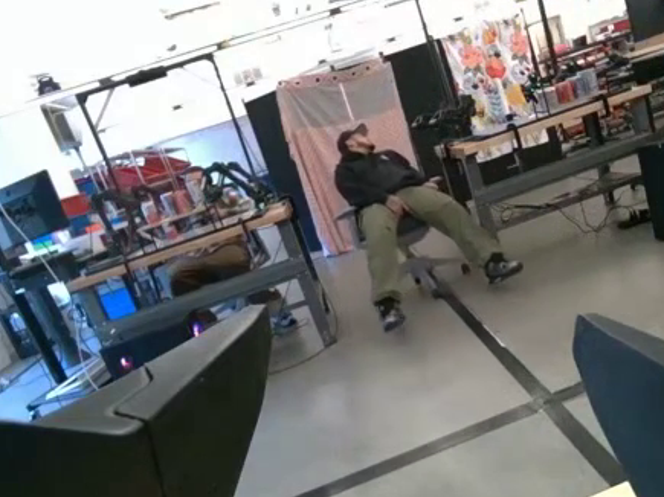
> Give me the depth of the point at [212, 148].
1. 4.67 meters
2. 7.60 meters
3. 12.37 meters
1.
> Which is the more distant of the point at [576, 124] and the point at [396, 450]?
1. the point at [576, 124]
2. the point at [396, 450]
1.
> farther from camera: the point at [87, 11] than the point at [420, 206]?
1. Yes
2. No
1.
> How far is the point at [226, 363] from where the picture was taken?
1. 0.04 meters
2. 0.08 meters
2.
> Tell me the distance between the camera and the point at [567, 234].
1. 3.36 meters
2. 2.28 meters
3. 1.54 meters
4. 1.05 meters
1.
> Give an estimate of the distance between the point at [226, 363] and the point at [420, 206].
1. 2.90 meters
2. 4.30 meters
1.
> How distant is the point at [567, 234] from the point at [212, 148]?
1. 3.14 meters
2. 5.25 meters
1.
